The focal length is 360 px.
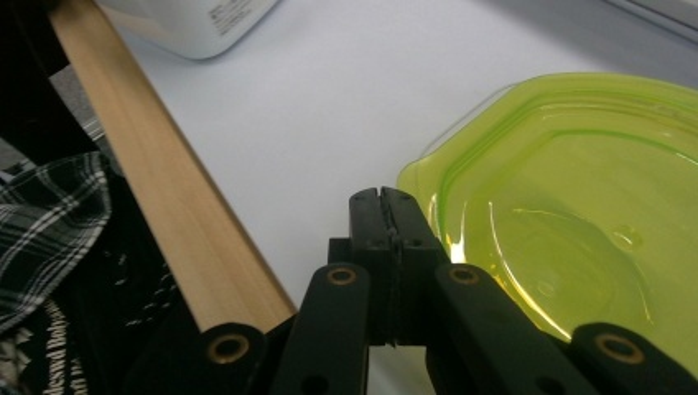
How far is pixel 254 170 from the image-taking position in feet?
0.636

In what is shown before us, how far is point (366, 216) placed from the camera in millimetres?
95

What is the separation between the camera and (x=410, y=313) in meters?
0.079

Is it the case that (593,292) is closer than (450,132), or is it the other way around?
(593,292)

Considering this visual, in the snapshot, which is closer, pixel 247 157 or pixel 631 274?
pixel 631 274

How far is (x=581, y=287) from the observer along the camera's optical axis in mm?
128

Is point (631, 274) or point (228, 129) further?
point (228, 129)

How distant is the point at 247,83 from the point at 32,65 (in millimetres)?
269

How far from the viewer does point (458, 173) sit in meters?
0.166

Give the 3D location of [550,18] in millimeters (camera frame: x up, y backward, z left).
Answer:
(105, -210, -119)

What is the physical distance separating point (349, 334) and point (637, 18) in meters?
0.248

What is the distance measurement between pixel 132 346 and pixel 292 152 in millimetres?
163

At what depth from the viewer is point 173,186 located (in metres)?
0.207

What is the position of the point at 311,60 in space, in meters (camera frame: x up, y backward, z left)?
(0.086, -0.224, 0.023)

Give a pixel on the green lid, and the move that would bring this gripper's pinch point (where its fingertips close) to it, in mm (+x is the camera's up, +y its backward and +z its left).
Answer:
(568, 214), offset (-1, -37, -84)

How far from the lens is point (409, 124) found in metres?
0.192

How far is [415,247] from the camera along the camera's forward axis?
7.9 centimetres

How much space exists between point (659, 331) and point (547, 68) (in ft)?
0.461
